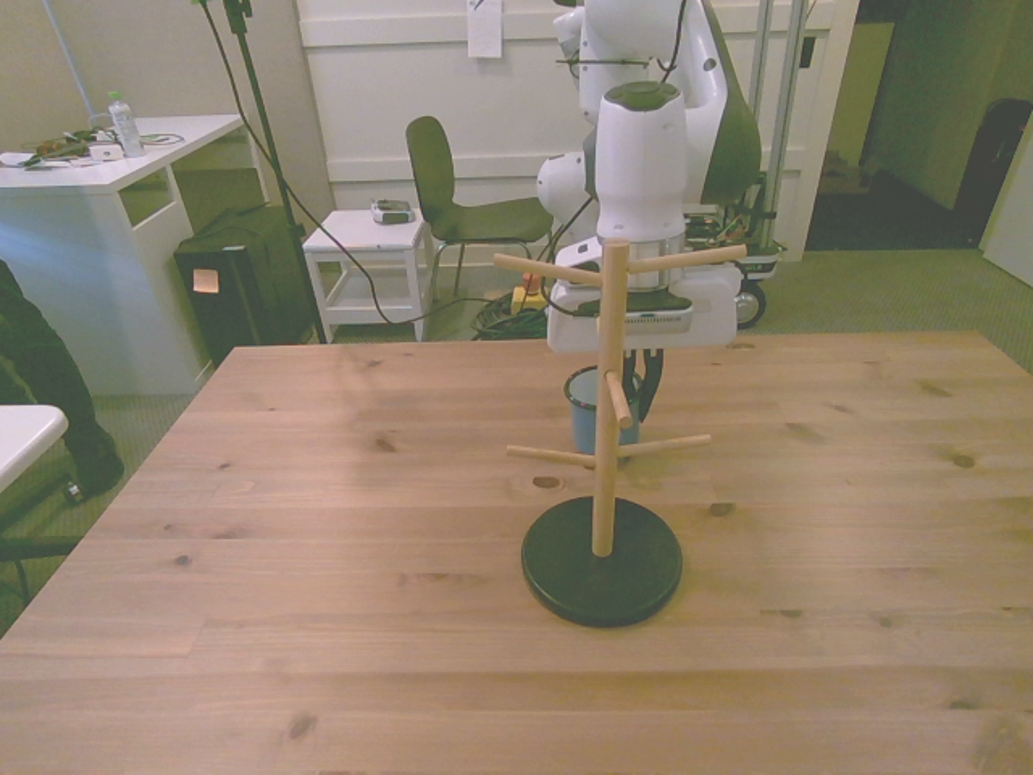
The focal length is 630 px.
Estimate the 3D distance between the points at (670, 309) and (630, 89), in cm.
21.1
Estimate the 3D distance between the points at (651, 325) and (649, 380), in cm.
6.9
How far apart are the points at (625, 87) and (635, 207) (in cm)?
10.4
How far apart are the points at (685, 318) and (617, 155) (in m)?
0.18
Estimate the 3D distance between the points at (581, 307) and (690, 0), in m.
0.36
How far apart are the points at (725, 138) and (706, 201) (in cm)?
6.7
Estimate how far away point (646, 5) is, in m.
0.69
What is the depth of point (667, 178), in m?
0.56
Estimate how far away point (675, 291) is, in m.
0.63
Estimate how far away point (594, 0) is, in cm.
71.1
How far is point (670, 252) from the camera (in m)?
0.59
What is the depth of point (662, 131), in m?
0.54
